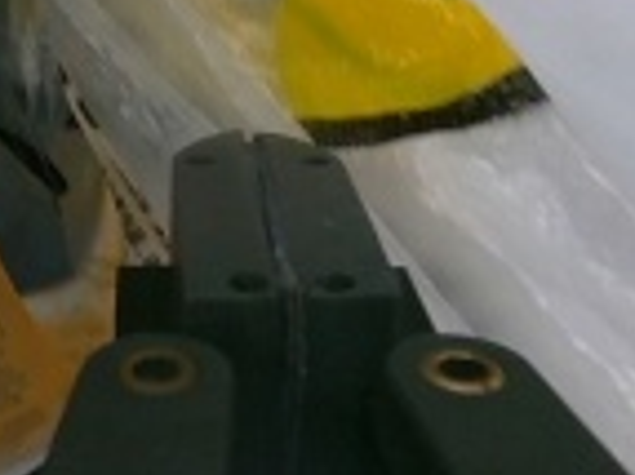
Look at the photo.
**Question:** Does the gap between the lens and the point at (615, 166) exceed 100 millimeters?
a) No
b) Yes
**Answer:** b)

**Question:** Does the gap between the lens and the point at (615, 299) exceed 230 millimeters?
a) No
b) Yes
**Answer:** a)

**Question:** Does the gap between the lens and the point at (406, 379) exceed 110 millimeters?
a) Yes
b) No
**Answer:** b)

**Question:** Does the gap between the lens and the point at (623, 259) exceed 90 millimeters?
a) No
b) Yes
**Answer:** b)

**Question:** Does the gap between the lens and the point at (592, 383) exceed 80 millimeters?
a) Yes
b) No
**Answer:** a)

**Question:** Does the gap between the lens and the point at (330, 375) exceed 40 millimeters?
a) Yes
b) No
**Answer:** a)

